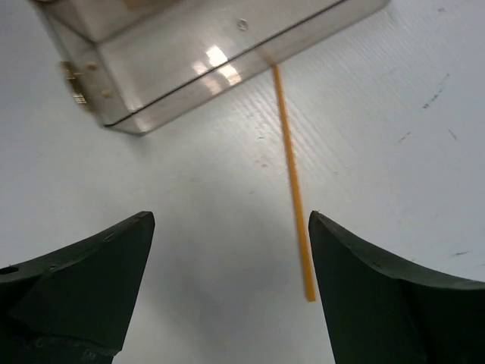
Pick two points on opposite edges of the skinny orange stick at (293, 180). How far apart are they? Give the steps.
Actual size ≈ 19.1 cm
Opposite edges: (276, 65), (311, 301)
Apparent size = √((311 − 276)² + (301 − 65)²) = 239 px
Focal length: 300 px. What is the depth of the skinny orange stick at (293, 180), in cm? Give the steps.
Distance = focal length × actual size / apparent size = 300 × 19.1 / 239 = 24.0 cm
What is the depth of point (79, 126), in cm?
23.3
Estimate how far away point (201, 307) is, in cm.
24.4
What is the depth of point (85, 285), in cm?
8.7
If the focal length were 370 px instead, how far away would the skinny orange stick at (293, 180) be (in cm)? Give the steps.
Distance = focal length × actual size / apparent size = 370 × 19.1 / 239 = 29.6 cm
